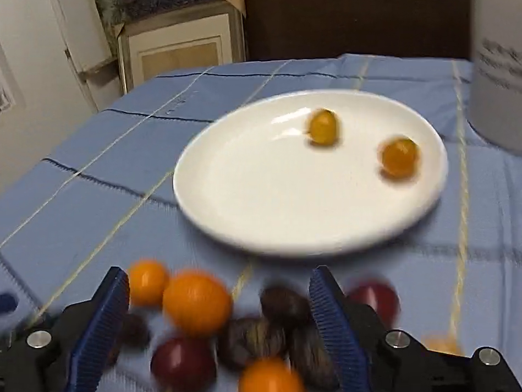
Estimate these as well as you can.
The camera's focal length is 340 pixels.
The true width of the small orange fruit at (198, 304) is 1.8 in.
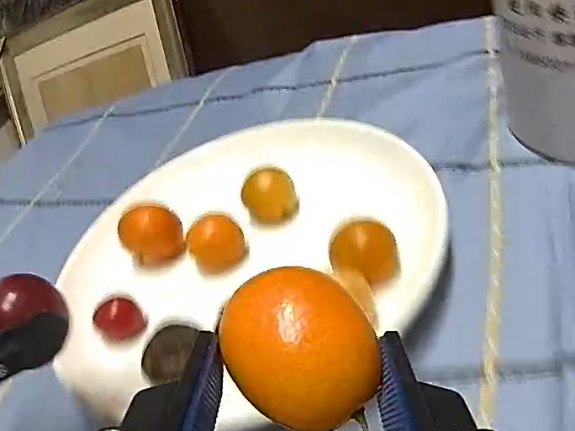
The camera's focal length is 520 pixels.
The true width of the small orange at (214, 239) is 1.4 in.
